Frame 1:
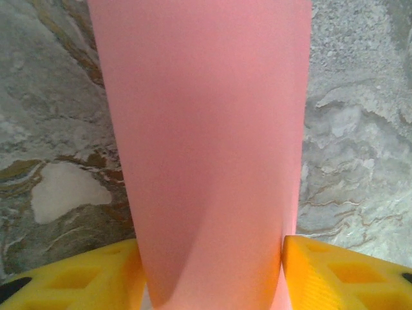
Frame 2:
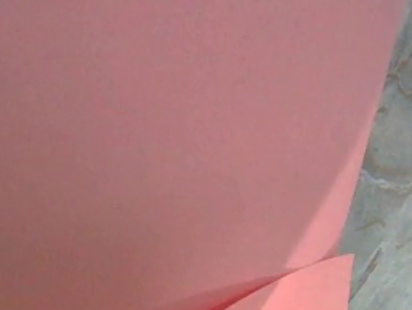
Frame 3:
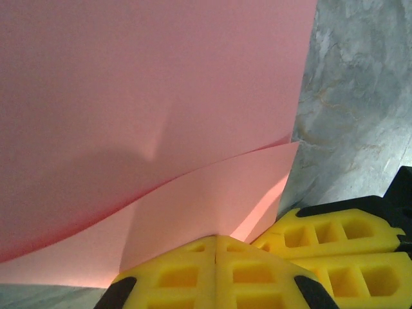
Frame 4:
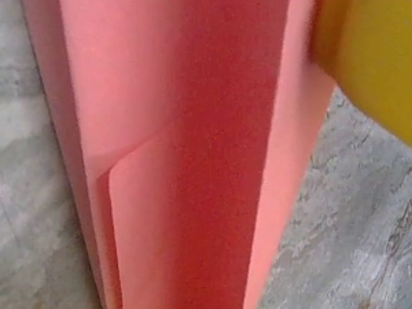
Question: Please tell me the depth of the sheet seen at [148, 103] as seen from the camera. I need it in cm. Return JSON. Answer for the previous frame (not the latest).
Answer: {"value_cm": 5.6}

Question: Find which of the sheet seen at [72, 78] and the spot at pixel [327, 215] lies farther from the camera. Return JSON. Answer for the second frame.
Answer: {"value": "spot at pixel [327, 215]"}

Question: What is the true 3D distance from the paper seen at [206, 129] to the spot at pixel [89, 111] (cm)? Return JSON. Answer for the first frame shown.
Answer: {"value_cm": 3.5}

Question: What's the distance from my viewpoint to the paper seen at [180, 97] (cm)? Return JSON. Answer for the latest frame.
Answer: {"value_cm": 6.8}

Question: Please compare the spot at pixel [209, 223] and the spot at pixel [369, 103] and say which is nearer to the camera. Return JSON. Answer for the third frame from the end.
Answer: {"value": "spot at pixel [209, 223]"}

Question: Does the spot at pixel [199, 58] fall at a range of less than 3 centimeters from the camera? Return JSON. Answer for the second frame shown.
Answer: {"value": false}

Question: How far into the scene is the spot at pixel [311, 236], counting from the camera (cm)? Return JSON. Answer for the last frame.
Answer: {"value_cm": 12.9}

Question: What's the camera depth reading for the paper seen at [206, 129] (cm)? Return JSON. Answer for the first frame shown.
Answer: {"value_cm": 6.6}

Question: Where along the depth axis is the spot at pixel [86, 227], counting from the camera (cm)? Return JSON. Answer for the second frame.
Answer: {"value_cm": 6.5}

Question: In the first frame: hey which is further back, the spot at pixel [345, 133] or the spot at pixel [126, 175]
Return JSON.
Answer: {"value": "spot at pixel [345, 133]"}

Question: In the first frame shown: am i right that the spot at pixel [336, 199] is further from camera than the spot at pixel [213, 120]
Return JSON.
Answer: {"value": true}

